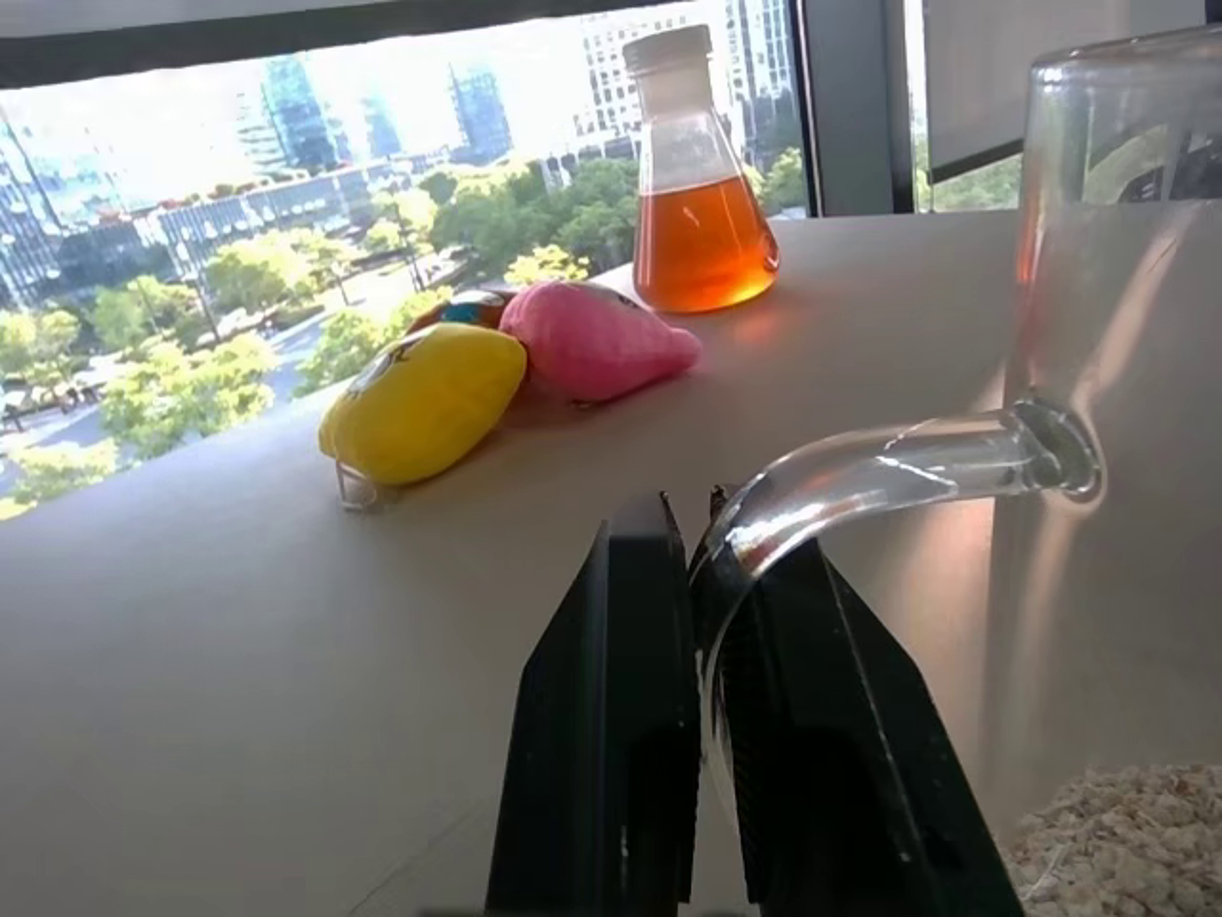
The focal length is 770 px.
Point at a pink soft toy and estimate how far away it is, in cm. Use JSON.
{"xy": [596, 344], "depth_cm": 35.3}
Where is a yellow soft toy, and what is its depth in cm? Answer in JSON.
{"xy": [430, 396], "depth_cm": 32.6}
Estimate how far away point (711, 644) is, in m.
0.077
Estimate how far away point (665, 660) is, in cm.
6.6
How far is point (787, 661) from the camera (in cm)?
6.6
